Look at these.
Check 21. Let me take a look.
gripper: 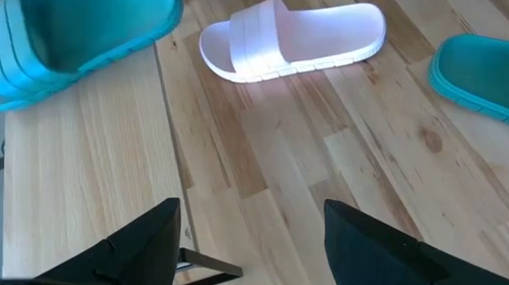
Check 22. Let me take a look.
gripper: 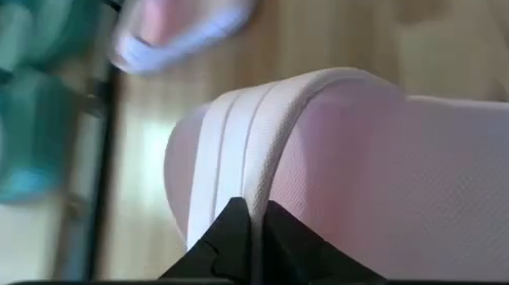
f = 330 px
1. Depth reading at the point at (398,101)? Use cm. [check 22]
Maybe 14.8 cm.
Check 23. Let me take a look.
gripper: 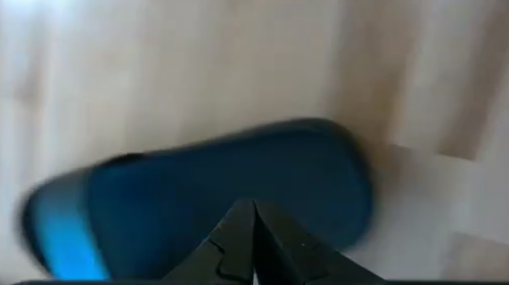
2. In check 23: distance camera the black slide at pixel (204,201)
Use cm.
That's 21.4 cm.
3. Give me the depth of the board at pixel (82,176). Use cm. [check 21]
I'd say 31.1 cm.
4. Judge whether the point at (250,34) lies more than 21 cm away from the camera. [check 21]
yep
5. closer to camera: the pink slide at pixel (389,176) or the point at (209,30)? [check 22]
The pink slide at pixel (389,176) is closer to the camera.
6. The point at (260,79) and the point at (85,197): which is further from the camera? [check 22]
The point at (85,197) is further away.
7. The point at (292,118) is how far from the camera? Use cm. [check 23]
Depth: 21.2 cm.
